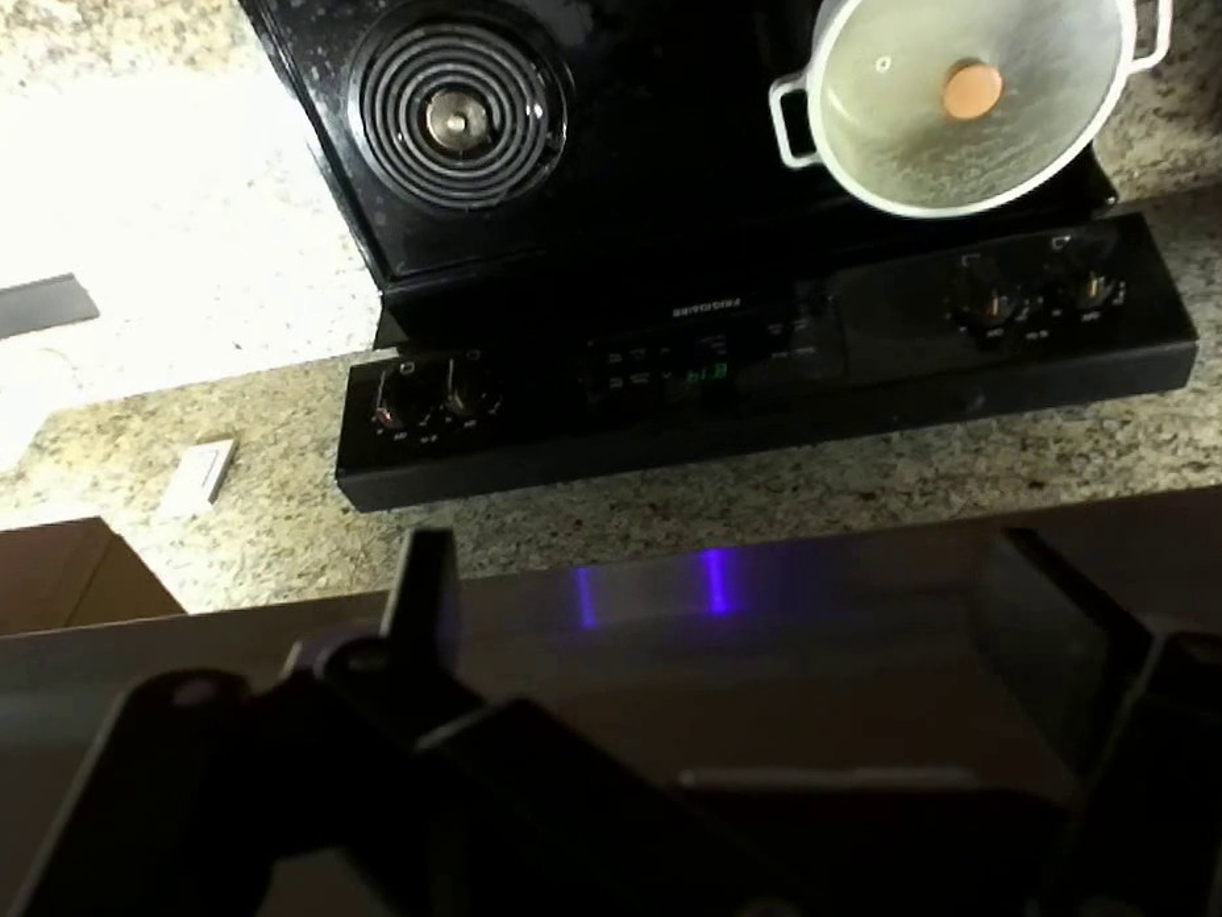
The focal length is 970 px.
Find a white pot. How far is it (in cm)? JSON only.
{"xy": [931, 166], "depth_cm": 86.1}
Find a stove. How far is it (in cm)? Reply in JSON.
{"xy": [644, 287], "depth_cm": 99.8}
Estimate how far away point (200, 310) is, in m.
1.236
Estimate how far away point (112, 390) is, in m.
1.336
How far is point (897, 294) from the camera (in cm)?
88.4
